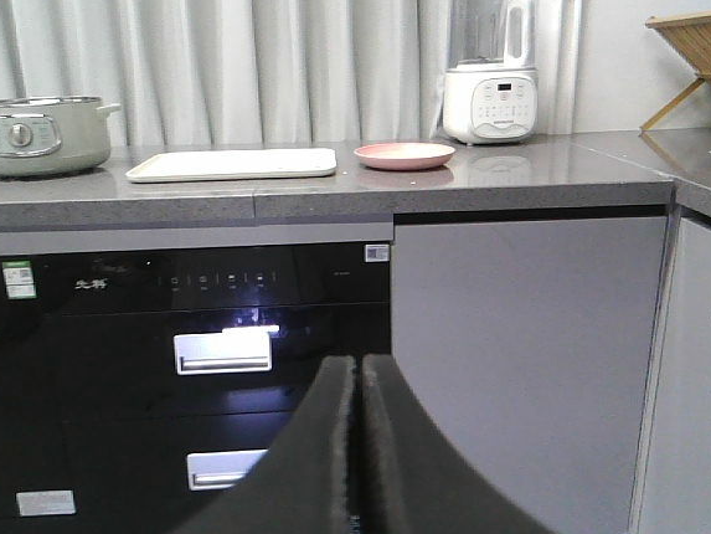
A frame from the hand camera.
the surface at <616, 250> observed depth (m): 1.041
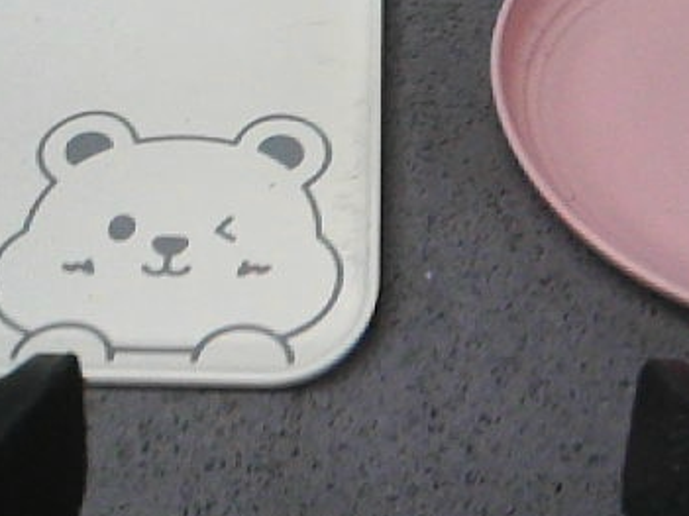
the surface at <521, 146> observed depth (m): 0.315
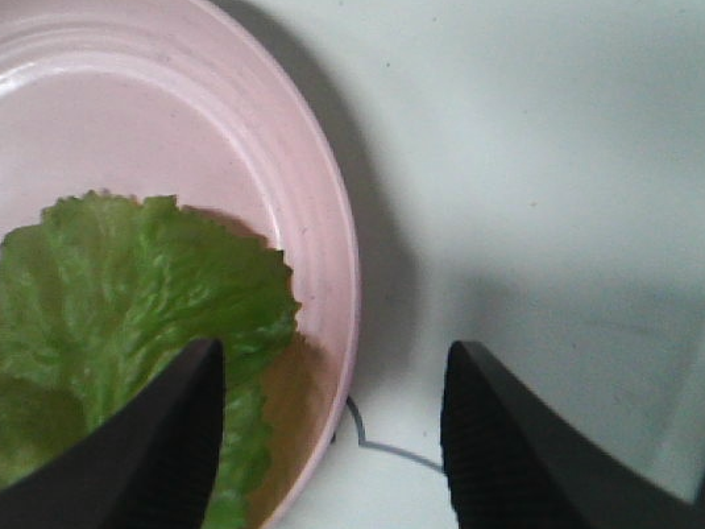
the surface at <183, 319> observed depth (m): 0.187
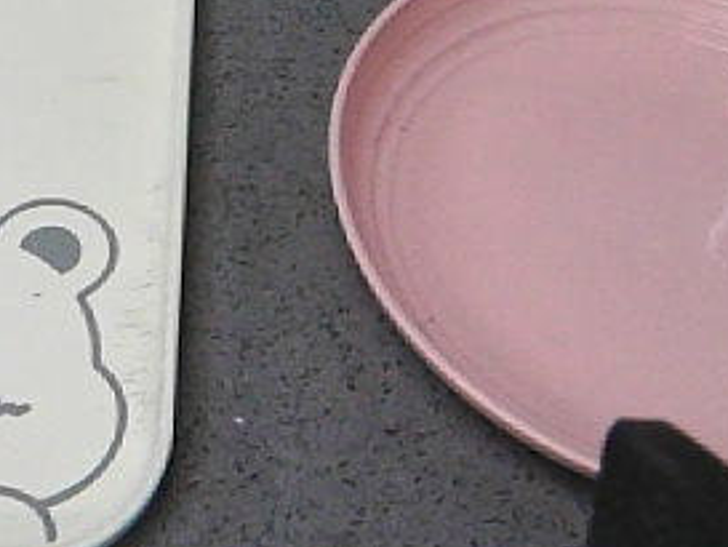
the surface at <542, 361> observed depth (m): 0.350
